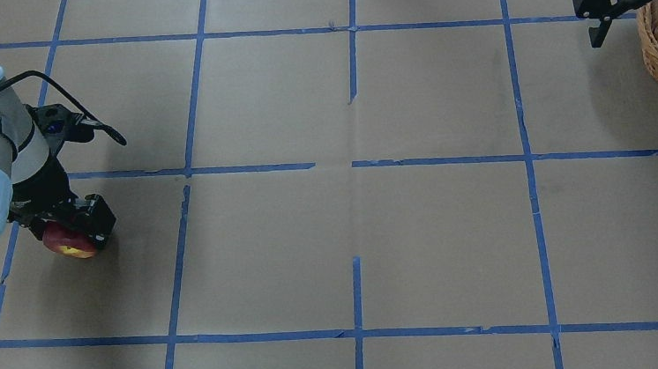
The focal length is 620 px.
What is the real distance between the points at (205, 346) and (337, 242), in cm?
21.6
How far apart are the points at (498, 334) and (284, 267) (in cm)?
29.0
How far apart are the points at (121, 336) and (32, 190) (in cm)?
23.1
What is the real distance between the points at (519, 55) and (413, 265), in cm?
37.4
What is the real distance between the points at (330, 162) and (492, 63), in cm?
29.5
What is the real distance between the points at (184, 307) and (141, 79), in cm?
37.3
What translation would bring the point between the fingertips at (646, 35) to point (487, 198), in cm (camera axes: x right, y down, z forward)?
-6.9, 15.7, 30.8
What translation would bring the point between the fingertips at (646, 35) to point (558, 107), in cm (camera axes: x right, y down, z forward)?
4.8, 2.6, 35.8
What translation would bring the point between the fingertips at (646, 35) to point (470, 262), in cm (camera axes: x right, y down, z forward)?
-10.0, 24.0, 26.8
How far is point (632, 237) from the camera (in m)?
0.821
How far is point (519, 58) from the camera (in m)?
0.942
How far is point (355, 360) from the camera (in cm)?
77.0
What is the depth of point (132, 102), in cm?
94.8
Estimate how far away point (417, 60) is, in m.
0.950
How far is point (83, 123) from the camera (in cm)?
74.1
